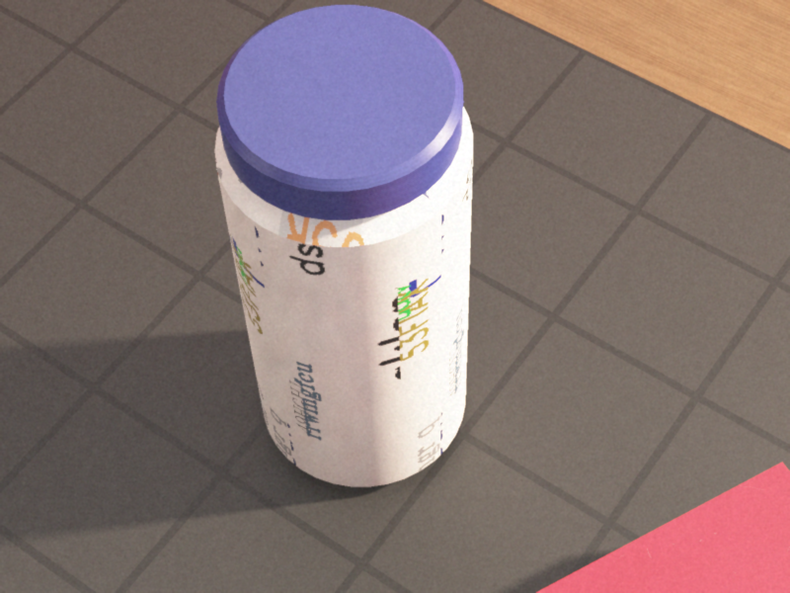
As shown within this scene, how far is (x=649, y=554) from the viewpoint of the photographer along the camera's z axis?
1.343 feet

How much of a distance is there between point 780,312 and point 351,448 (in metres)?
0.157

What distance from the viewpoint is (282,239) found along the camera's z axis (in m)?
0.363

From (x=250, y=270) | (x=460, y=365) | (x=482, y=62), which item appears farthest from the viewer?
(x=482, y=62)

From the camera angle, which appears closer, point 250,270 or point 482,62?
point 250,270

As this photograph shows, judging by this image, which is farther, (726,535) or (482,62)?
(482,62)

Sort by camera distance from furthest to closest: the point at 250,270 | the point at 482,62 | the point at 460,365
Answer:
the point at 482,62 > the point at 460,365 > the point at 250,270

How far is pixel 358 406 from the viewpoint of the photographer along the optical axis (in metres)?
0.422

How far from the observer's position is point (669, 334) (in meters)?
0.498

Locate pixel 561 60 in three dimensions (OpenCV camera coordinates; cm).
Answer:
(6.2, -8.8, 56.7)

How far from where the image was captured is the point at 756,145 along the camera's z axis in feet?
1.777

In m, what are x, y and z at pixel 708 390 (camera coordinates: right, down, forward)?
(0.100, 0.030, 0.486)

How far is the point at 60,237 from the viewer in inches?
20.71

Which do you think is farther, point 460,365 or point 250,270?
point 460,365

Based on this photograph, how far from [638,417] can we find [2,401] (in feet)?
0.669

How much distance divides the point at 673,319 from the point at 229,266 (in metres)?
0.150

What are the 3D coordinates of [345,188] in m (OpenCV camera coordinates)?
(-0.011, -0.025, 0.346)

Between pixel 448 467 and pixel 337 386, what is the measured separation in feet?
0.238

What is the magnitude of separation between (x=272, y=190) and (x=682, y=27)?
1.317 meters

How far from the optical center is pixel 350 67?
36.5cm

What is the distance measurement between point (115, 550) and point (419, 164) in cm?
17.8

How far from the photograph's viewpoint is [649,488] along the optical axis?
0.467 metres

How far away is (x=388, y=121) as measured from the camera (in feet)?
1.165
